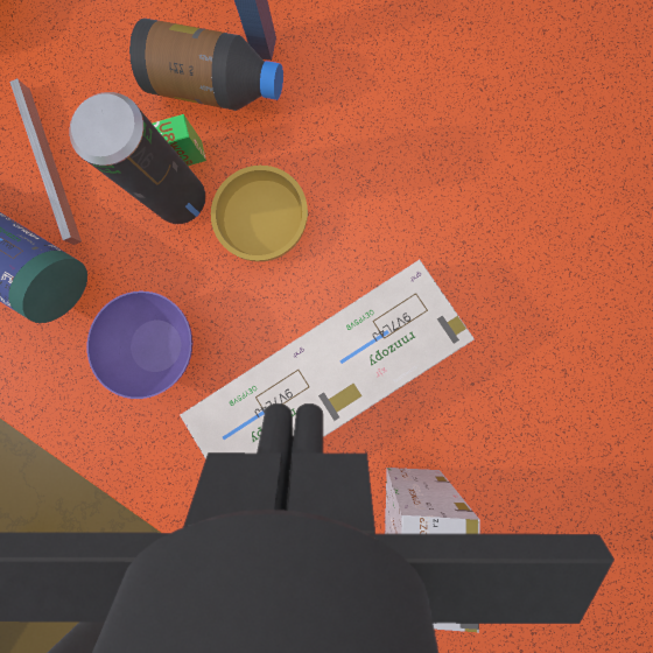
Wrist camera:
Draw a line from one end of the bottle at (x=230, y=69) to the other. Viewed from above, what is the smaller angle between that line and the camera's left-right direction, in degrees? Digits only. 14
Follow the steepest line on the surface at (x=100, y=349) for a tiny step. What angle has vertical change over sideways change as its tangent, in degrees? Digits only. 62
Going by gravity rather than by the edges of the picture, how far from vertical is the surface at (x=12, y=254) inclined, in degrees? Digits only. 67
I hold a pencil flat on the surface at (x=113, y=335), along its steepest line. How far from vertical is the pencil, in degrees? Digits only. 39
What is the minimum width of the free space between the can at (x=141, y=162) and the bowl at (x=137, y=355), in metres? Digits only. 0.073
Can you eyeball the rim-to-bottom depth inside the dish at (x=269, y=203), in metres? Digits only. 0.016
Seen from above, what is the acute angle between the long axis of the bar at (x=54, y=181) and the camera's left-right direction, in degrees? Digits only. 68
